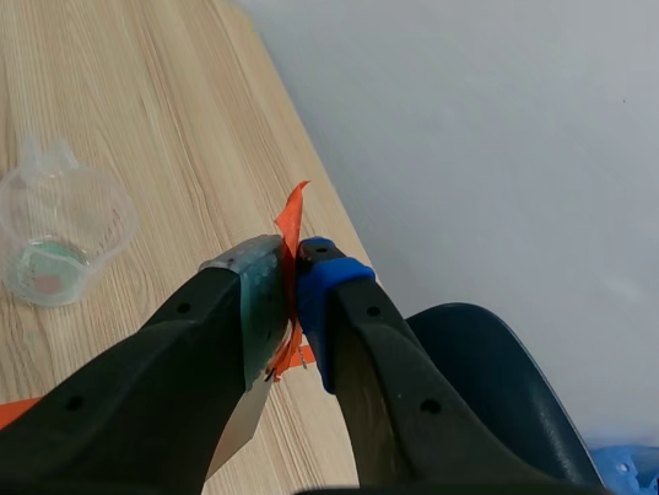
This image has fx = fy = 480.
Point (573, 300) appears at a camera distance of 125.6 centimeters.
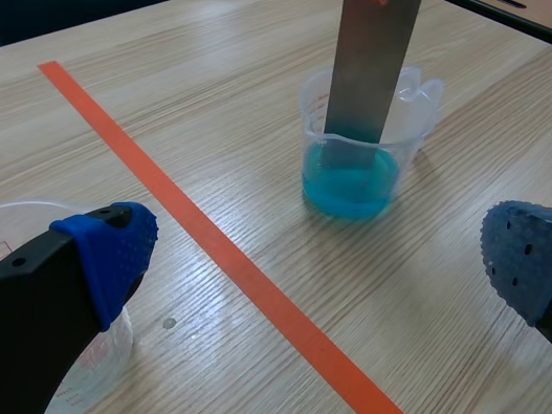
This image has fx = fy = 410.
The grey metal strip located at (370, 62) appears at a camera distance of 23.7 centimeters.
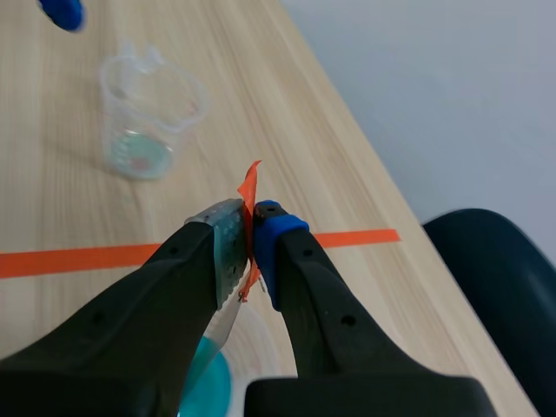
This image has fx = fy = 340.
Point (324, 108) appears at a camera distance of 59.8 centimeters.
